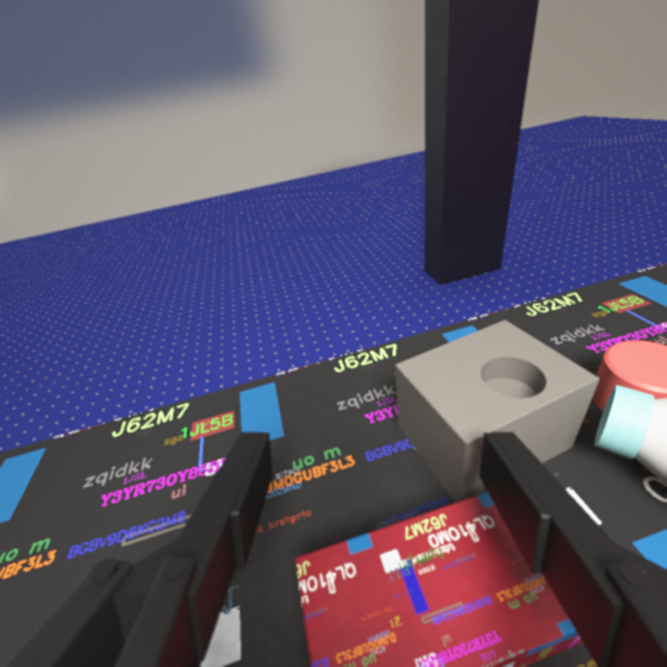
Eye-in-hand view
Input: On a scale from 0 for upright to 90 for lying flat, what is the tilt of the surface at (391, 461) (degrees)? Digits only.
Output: 90
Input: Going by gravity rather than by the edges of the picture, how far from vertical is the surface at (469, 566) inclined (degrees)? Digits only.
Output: 90
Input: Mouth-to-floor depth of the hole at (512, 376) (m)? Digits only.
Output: 0.014
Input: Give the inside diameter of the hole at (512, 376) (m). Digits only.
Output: 0.027
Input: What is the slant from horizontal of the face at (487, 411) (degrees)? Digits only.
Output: 0
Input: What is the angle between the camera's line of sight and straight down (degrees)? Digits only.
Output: 54
